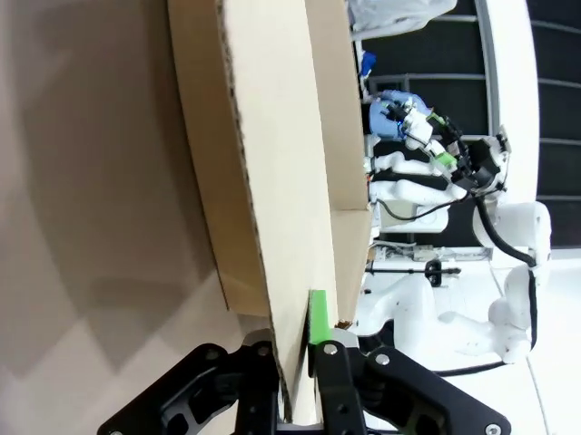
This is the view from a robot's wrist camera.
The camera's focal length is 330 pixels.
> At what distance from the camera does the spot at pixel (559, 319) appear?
~307.3 centimetres
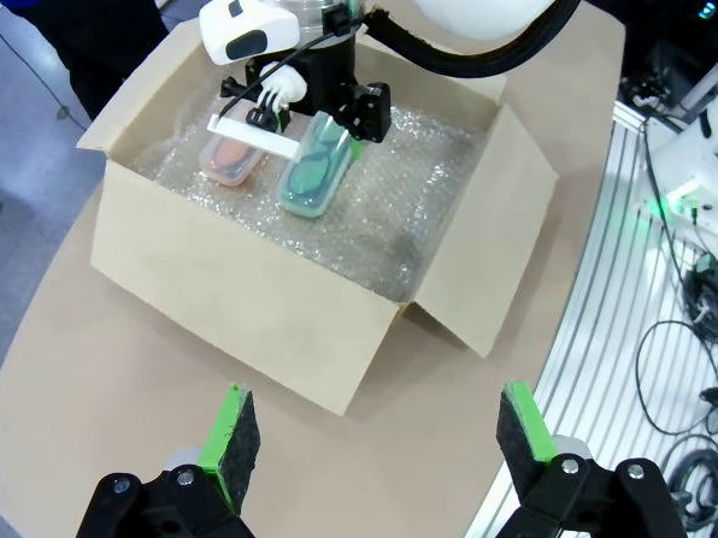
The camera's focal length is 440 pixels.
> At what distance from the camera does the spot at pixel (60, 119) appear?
~159.0 centimetres
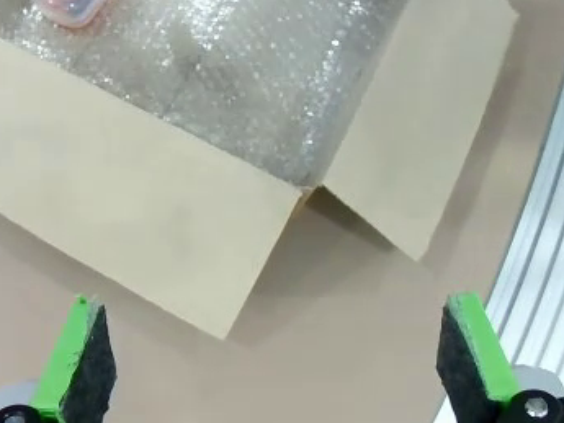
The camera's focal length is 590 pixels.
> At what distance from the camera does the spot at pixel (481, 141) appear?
~49.4 centimetres
